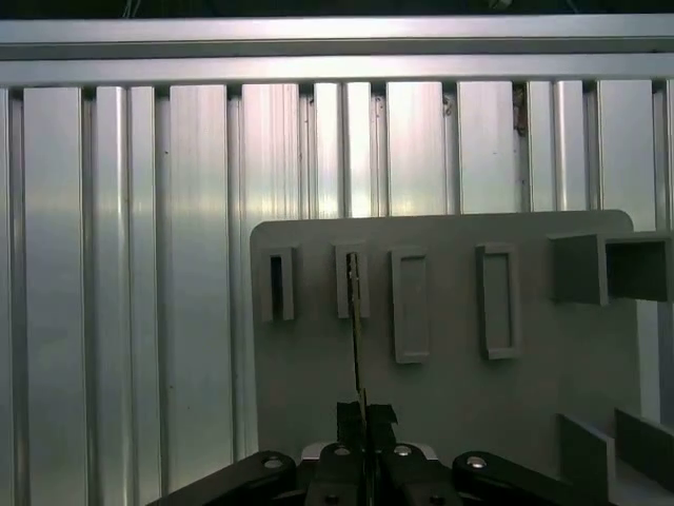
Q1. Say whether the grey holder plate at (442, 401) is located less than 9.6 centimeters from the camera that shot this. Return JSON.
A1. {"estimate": false}

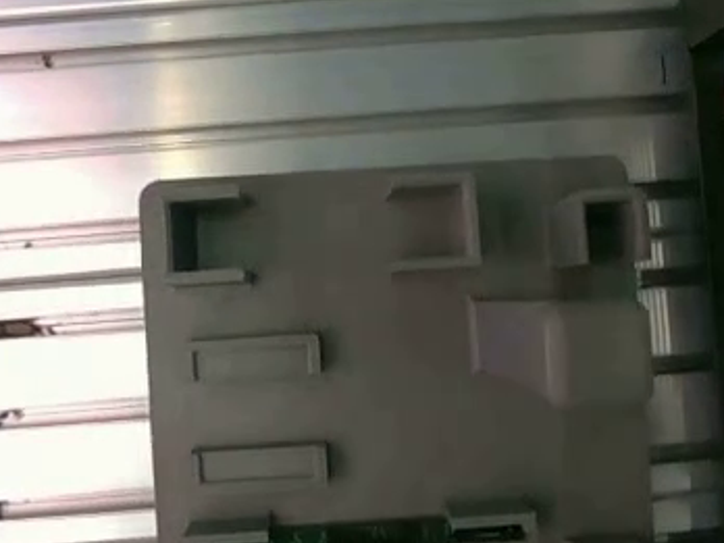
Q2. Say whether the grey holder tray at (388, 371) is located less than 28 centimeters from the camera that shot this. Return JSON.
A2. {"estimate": false}

